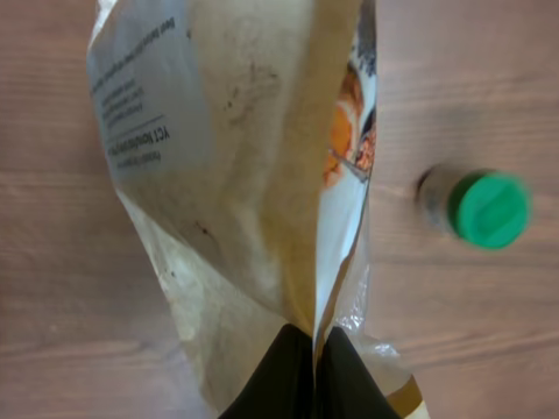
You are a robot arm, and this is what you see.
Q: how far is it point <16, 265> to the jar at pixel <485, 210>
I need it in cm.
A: 41.4
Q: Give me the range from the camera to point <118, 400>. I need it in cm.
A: 39.4
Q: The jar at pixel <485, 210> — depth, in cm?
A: 29.5
